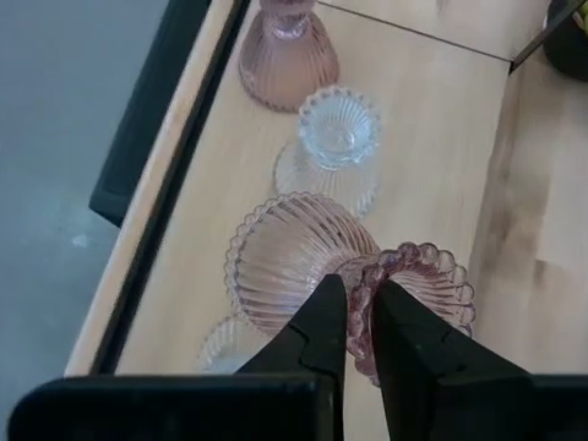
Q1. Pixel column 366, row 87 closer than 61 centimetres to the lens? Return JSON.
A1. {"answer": true}

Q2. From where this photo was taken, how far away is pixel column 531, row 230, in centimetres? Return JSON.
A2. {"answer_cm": 32.2}

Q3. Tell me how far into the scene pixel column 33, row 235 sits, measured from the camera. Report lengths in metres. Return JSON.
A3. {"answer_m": 1.222}

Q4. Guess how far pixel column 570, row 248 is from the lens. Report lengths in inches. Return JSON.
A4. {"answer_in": 12.6}

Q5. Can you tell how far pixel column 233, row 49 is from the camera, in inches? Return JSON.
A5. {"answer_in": 11.8}

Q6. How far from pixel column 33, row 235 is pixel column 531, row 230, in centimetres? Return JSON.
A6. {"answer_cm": 132.3}

